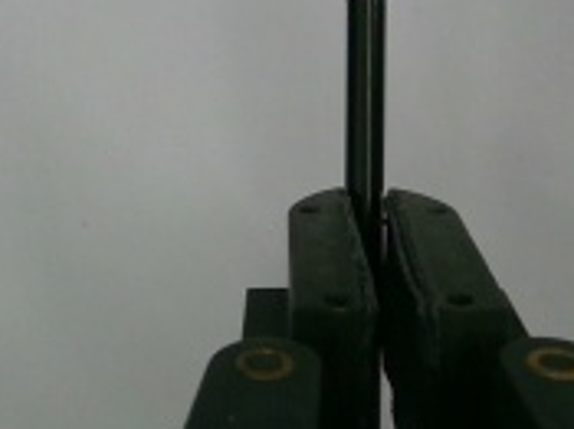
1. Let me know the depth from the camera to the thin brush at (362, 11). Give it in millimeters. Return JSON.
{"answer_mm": 87}
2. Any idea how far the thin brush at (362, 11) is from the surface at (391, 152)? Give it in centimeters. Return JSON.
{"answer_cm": 6.4}
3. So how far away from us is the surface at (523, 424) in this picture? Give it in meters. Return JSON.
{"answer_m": 0.063}
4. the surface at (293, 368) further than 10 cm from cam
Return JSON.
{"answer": false}
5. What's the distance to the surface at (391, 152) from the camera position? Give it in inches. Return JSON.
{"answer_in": 5.8}
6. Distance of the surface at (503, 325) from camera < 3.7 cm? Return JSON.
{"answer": false}
